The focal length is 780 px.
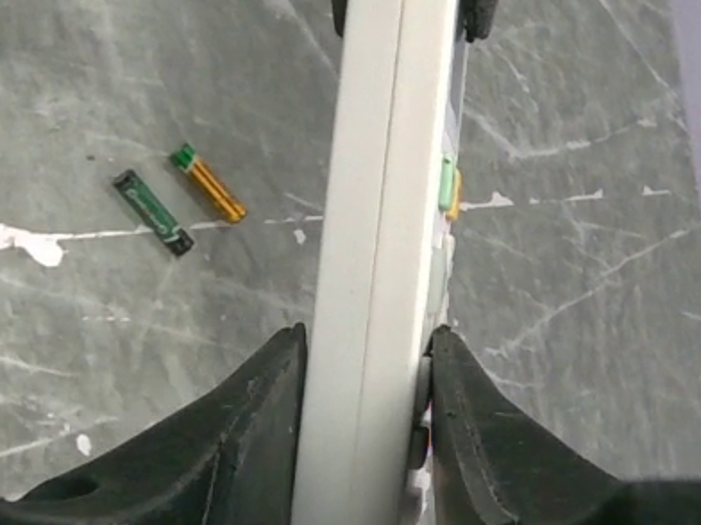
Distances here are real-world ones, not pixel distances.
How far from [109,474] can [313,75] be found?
35.1 cm

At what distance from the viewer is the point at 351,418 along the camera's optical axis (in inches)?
5.04

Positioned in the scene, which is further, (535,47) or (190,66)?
(535,47)

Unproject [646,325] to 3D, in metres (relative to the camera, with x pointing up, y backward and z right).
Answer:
(-0.050, -0.606, 0.236)

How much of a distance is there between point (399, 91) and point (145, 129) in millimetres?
238

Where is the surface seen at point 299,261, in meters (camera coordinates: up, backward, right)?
(0.001, -0.395, -0.025)

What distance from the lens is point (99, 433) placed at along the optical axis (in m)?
0.32

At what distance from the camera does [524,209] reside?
0.52 metres

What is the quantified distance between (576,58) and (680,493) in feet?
1.94

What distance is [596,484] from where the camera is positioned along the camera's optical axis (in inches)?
3.00

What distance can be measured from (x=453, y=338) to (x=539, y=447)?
51mm

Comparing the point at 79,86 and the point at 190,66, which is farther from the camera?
the point at 190,66

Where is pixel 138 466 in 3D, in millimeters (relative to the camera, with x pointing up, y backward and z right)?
(-22, -83, -22)

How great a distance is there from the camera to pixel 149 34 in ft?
1.16

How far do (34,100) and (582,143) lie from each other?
0.39 meters

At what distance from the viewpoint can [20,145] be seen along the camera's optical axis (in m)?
0.31

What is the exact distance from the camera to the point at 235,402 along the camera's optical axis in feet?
0.35

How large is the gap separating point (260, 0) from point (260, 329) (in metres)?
0.17

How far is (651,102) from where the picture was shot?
0.65 metres

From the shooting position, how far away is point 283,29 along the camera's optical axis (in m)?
0.40

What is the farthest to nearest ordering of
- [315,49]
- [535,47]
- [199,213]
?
[535,47], [315,49], [199,213]

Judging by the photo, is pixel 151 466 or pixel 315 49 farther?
pixel 315 49

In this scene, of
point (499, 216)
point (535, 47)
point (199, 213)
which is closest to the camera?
point (199, 213)
